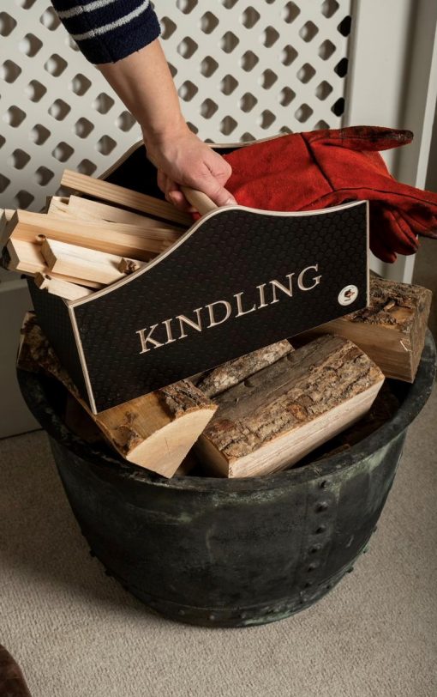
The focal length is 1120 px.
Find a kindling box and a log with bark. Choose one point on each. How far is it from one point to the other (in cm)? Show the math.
Kindling box: pixel (209, 300), depth ≈ 119.4 cm
Log with bark: pixel (135, 419), depth ≈ 121.3 cm
Gap in the image plane ≈ 15.2 cm
Depth gap = 121.3 - 119.4 = 1.9 cm
Total distance = √(gap in the image plane² + depth gap²) = √(15.2² + 1.9²) = 15.3 cm
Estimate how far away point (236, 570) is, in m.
1.30
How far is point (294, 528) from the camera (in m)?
1.28
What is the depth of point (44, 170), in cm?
162.5
